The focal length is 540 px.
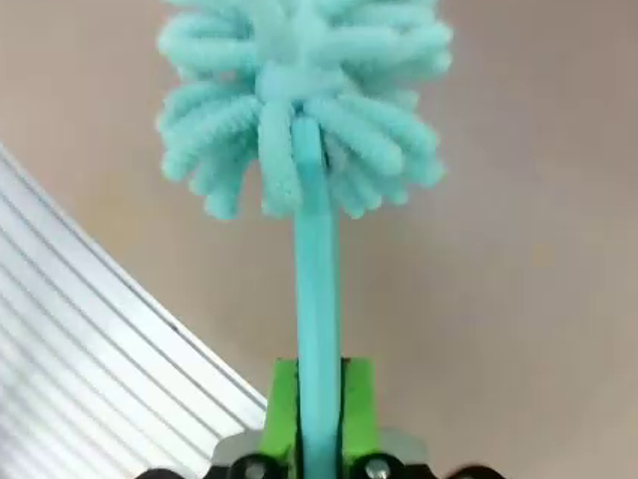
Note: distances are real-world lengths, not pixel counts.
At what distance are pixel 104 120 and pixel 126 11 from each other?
0.246ft

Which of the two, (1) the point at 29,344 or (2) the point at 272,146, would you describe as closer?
(2) the point at 272,146

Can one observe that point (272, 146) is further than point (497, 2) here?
No

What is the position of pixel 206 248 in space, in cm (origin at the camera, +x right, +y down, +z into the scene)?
(-7.3, 0.6, 34.6)

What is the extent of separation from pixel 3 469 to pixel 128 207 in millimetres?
444

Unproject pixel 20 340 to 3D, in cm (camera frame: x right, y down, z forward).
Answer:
(-31.7, 10.5, 51.1)

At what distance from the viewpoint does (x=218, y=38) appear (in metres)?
0.12

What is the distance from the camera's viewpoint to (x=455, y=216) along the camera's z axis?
33.3 centimetres

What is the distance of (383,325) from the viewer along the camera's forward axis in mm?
347

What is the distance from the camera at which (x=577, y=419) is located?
1.153 feet

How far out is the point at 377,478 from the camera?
0.10 meters

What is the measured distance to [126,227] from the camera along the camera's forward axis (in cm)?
34.7

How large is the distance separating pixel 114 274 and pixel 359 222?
27.2cm

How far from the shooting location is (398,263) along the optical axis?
340mm

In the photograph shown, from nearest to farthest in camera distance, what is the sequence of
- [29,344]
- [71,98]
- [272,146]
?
[272,146]
[71,98]
[29,344]

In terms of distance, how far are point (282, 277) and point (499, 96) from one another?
17.8cm

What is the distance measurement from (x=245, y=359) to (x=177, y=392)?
0.19 metres

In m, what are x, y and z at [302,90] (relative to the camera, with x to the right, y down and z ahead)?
(-0.003, -0.031, 0.112)

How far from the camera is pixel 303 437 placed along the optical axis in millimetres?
118

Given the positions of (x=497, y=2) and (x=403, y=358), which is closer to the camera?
(x=497, y=2)

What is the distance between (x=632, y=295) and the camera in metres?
0.33

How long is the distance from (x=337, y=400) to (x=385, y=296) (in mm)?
228

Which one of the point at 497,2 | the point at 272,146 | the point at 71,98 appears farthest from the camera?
the point at 71,98
